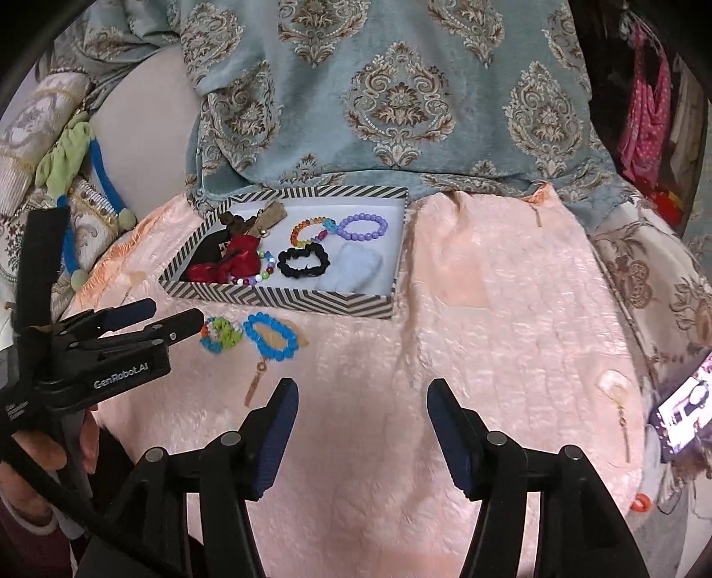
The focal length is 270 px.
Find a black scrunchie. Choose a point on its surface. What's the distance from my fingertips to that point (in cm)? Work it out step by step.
Where the fingertips would meet: pixel (360, 391), depth: about 12.9 cm
Black scrunchie: pixel (310, 271), depth: about 32.0 cm
Forward = object depth - fingertip depth = 32.0 - 12.9 = 19.1 cm
Right of the fingertips: about -5.8 cm
Down from the fingertips: about -8.8 cm
Straight-line distance = sqrt(forward^2 + right^2 + down^2) = sqrt(19.1^2 + (-5.8)^2 + (-8.8)^2) = 21.8 cm
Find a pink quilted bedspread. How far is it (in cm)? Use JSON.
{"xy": [505, 307], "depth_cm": 27.1}
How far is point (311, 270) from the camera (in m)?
0.320
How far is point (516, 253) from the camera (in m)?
0.326
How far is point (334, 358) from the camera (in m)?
0.253
